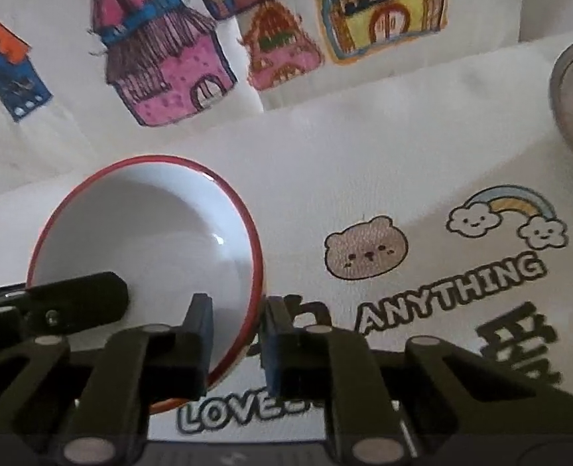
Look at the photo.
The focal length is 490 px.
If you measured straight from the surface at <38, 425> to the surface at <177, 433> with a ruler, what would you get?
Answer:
139 mm
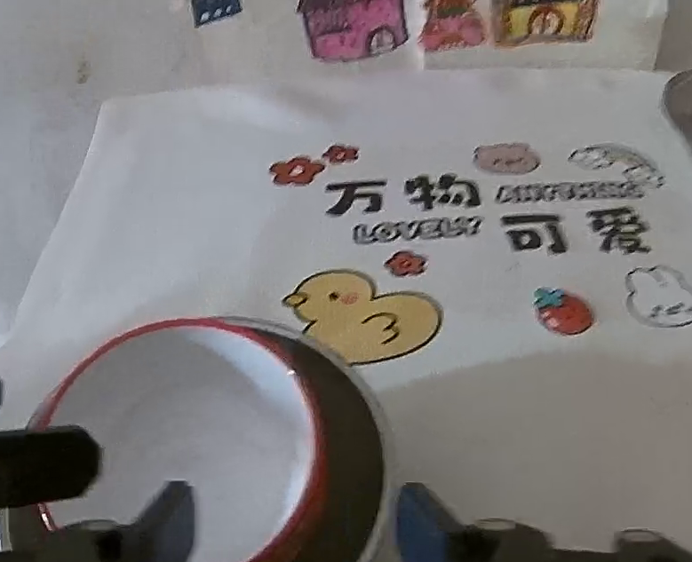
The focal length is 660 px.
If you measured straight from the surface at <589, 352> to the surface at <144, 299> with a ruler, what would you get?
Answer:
215 mm
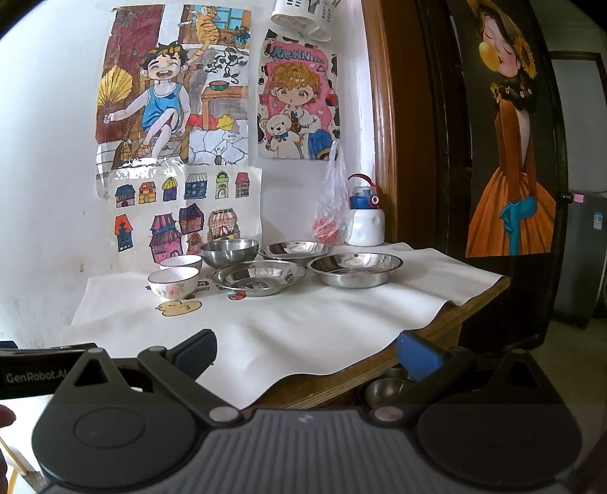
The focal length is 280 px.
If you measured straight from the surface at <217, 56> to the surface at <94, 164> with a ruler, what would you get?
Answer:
394 mm
